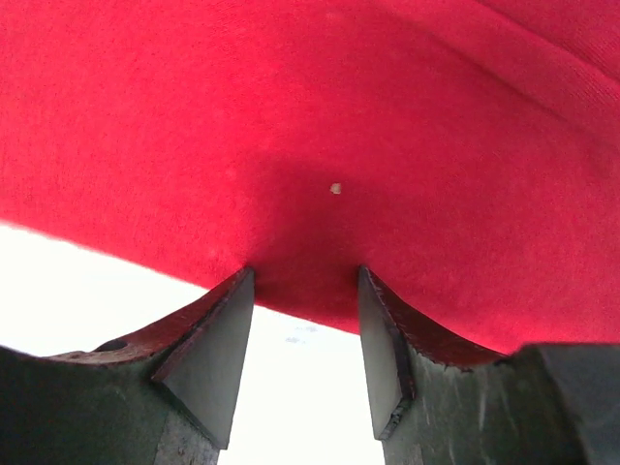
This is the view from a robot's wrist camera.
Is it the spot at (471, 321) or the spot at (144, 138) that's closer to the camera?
The spot at (144, 138)
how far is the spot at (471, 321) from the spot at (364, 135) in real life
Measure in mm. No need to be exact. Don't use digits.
Eighty-seven millimetres
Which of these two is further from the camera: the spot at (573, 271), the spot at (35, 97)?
The spot at (573, 271)
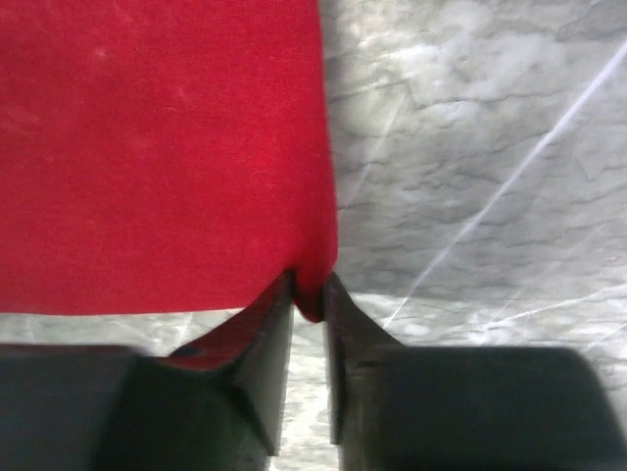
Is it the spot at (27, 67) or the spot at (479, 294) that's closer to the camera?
The spot at (27, 67)
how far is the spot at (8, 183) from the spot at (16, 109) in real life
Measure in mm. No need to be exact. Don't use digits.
Thirty-one millimetres
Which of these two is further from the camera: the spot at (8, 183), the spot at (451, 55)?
The spot at (8, 183)
